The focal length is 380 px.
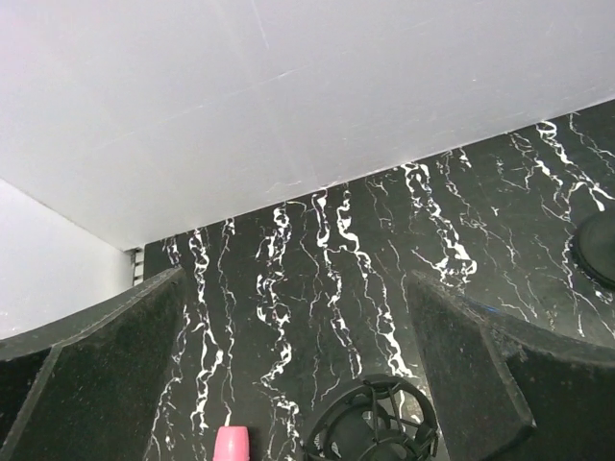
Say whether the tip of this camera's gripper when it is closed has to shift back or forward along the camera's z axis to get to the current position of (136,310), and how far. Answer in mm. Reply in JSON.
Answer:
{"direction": "back", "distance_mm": 44}

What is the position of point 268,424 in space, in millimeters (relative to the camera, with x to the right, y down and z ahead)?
(-43, 258, 506)

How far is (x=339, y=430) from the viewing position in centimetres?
22.9

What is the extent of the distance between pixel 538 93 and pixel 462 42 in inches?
7.00

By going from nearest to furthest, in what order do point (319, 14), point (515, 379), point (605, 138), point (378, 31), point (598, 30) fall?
point (515, 379) → point (319, 14) → point (378, 31) → point (598, 30) → point (605, 138)

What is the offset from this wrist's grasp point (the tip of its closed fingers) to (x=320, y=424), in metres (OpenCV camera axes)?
(0.014, 0.101, 0.083)

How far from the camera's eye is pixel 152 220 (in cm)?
66.6

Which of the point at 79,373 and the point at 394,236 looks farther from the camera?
the point at 394,236

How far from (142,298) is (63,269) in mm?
571

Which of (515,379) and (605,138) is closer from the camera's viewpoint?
(515,379)

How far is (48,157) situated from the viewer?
512 mm

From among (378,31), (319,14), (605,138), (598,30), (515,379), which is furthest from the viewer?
(605,138)

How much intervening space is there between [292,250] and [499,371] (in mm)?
543

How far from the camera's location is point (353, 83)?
0.498m

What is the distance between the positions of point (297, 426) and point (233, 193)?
0.371 metres

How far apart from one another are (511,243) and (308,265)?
0.296m

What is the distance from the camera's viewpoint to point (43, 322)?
51.9cm

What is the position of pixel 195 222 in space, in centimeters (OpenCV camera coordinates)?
(-19.2, -2.1, 69.1)

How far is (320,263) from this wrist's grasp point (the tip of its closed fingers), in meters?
0.449

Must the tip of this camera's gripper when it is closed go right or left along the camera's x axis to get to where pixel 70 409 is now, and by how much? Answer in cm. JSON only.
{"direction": "left", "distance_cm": 4.5}

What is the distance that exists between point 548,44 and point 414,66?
0.181m

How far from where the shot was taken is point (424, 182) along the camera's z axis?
61.1 cm

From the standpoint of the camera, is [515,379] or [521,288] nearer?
[515,379]

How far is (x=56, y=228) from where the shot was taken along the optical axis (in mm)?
588

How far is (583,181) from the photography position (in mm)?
538

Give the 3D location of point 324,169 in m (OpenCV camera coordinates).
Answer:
(0.040, -0.106, 0.626)

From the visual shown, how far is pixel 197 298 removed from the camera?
0.631 meters
